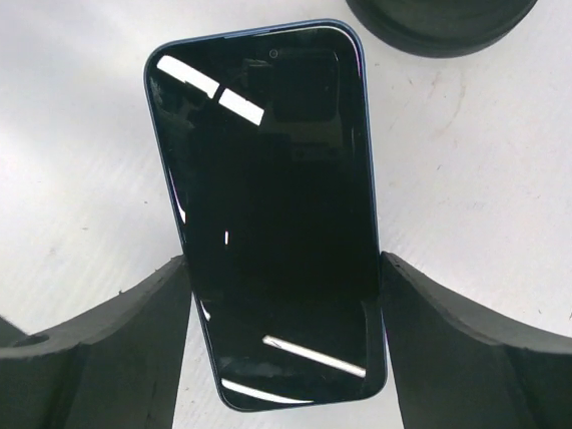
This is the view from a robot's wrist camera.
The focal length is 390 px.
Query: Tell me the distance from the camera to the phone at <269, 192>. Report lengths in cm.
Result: 14.1
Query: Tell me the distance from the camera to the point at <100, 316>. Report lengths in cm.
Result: 9.1
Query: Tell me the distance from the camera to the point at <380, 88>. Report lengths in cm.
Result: 21.5
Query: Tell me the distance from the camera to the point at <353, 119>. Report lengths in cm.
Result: 13.5
